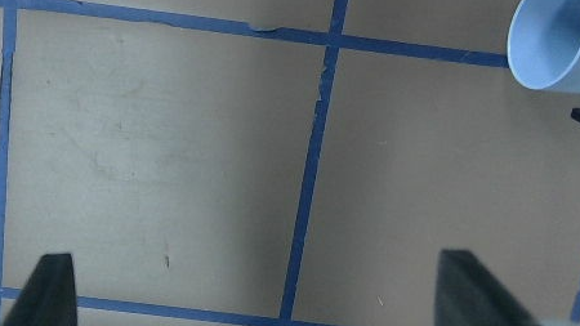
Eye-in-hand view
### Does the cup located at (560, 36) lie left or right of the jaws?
right

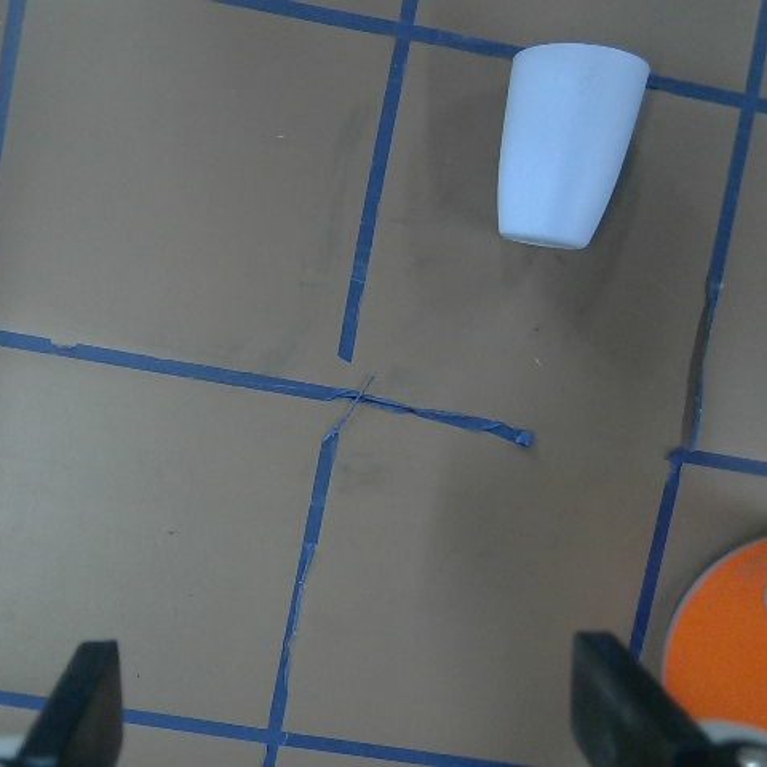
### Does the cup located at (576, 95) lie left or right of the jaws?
right

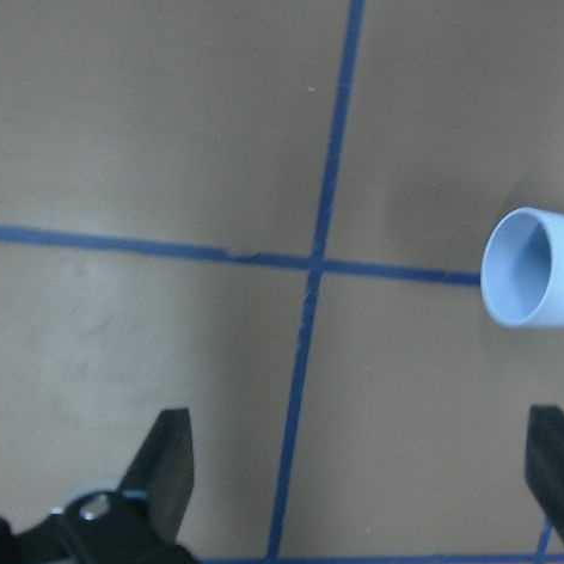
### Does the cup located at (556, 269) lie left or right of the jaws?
right

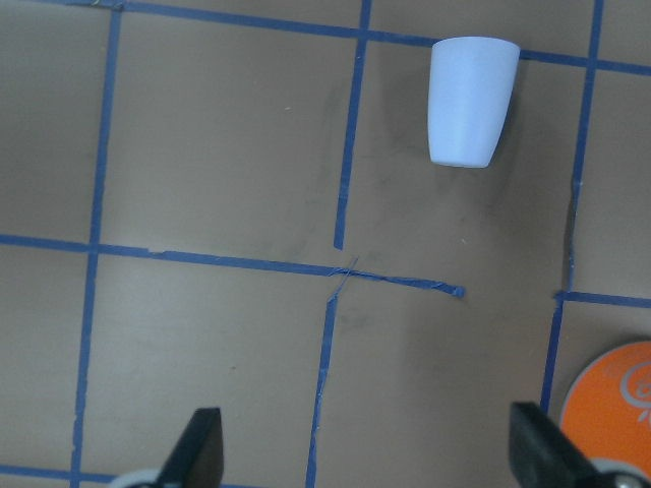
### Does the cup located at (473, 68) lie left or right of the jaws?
right

